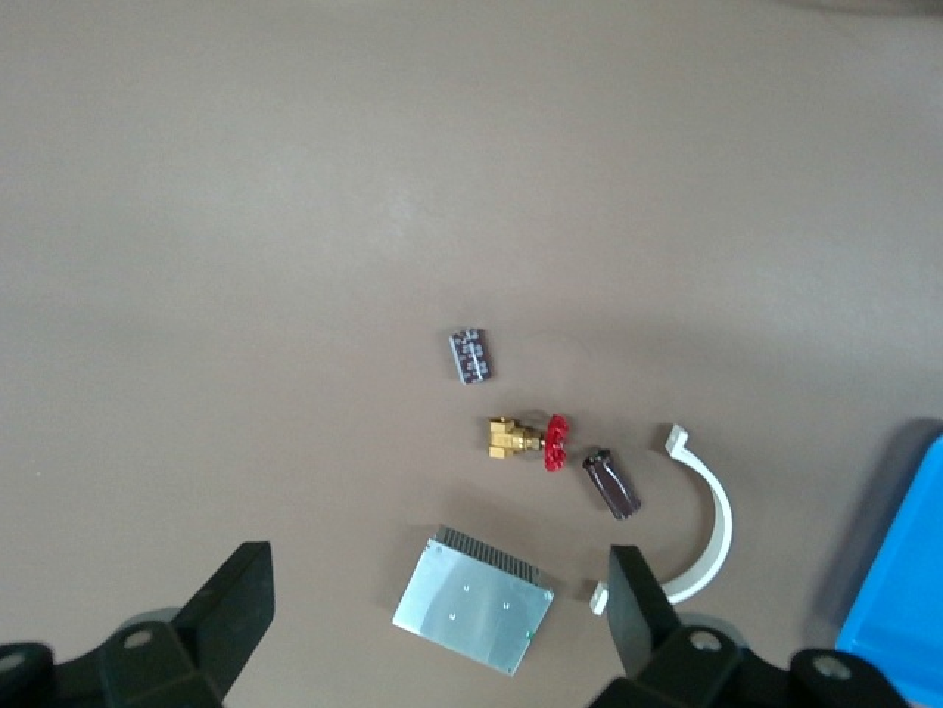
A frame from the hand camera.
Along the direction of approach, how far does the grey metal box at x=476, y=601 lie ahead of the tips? approx. 36.4 cm
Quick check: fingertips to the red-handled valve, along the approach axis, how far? approx. 34.5 cm
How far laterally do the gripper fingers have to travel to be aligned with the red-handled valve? right by 8.0 cm
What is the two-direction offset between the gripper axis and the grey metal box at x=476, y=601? right by 1.0 cm, down by 20.1 cm
